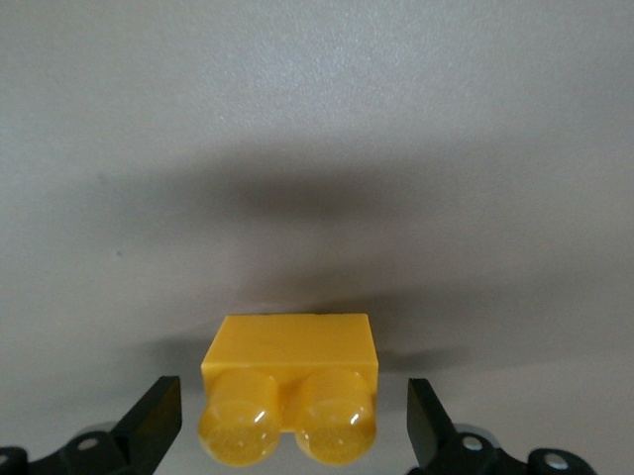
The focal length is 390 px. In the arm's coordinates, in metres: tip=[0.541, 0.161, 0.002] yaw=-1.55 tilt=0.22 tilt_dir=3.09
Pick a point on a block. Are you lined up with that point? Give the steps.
Block: at (298, 373)
Going straight down, the gripper lands at: (297, 371)
Gap right in the picture: about 0.003 m
Gap up in the picture: about 0.024 m
Picture right, in the arm's axes = (cos(yaw), sin(yaw)) = (cos(-1.55), sin(-1.55)) = (0.021, -1.000)
Picture up, in the arm's axes = (-sin(yaw), cos(yaw)) = (1.000, 0.021)
Move = gap right * picture right + gap up * picture up = 0.003 * (0.021, -1.000) + 0.024 * (1.000, 0.021) = (0.024, -0.002) m
Goal = tip + move = (0.541, 0.161) + (0.024, -0.002) = (0.565, 0.159) m
Length of the move = sqrt(0.024^2 + (-0.002)^2) = 0.024 m
Lined up (within 0.02 m)? 0.024 >= 0.02, so no
